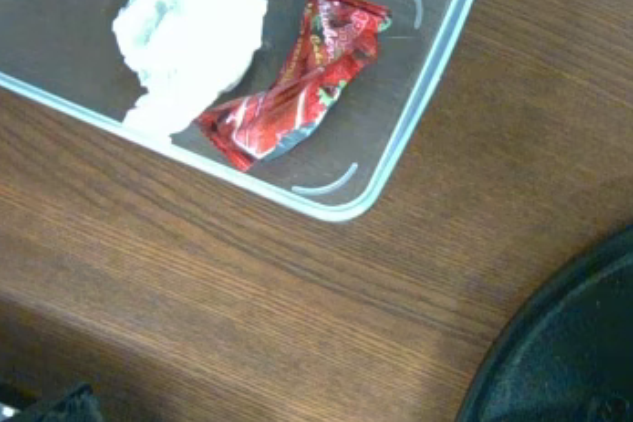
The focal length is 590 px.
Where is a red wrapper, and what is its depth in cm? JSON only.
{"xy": [256, 126], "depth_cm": 29.7}
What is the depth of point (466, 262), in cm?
32.6
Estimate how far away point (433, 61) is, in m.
0.344
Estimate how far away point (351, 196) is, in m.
0.328
